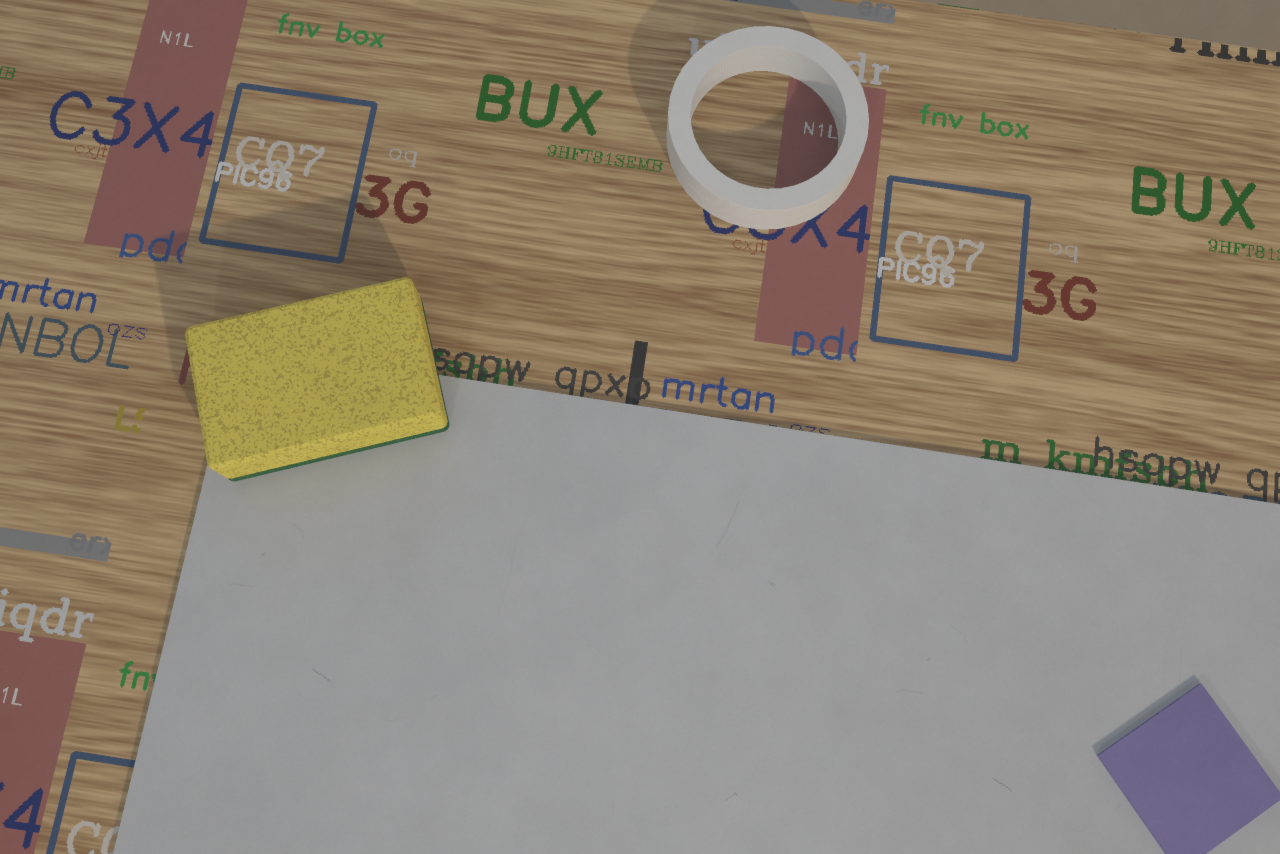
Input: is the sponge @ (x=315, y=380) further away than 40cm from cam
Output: yes
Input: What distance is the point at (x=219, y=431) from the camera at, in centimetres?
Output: 54.9
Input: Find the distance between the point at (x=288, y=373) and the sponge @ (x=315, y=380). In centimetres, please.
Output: 1.3
